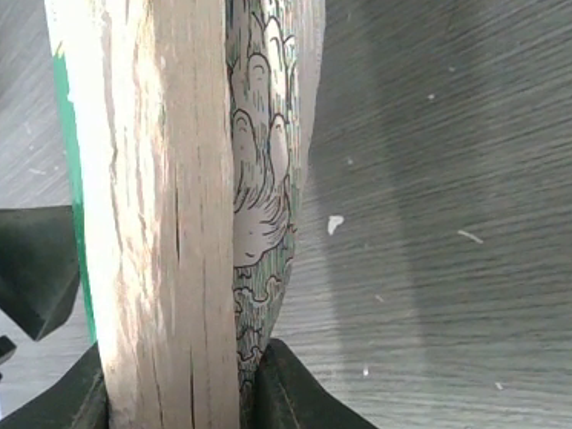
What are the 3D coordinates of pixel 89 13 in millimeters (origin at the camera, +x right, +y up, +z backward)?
(-30, 30, -100)

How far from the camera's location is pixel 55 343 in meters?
0.557

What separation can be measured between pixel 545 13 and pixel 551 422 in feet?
0.411

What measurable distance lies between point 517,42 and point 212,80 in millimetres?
141

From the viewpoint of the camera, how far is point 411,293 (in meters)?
0.254

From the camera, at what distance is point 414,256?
25.2 cm

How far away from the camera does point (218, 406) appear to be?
10.6 cm

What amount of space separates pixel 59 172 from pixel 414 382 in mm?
355

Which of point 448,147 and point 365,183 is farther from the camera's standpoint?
point 365,183

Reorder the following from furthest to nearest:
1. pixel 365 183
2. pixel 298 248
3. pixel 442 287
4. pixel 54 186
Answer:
pixel 54 186 → pixel 298 248 → pixel 365 183 → pixel 442 287

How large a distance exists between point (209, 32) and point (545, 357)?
16.2 centimetres

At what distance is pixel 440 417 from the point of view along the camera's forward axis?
0.248m

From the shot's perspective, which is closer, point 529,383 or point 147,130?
point 147,130

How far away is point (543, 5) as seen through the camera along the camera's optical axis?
0.688 ft

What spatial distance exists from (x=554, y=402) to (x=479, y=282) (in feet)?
0.145

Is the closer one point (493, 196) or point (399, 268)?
point (493, 196)

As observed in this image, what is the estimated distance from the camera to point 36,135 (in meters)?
0.541

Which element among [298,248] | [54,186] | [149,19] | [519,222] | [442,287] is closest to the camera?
[149,19]

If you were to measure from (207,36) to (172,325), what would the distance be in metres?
0.046

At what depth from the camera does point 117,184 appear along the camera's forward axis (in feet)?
0.330

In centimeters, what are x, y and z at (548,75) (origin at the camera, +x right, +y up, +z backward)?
(7.6, 4.0, -21.0)

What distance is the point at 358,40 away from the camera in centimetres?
26.5

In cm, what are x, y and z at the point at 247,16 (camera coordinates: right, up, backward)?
(-0.8, 3.8, -13.2)
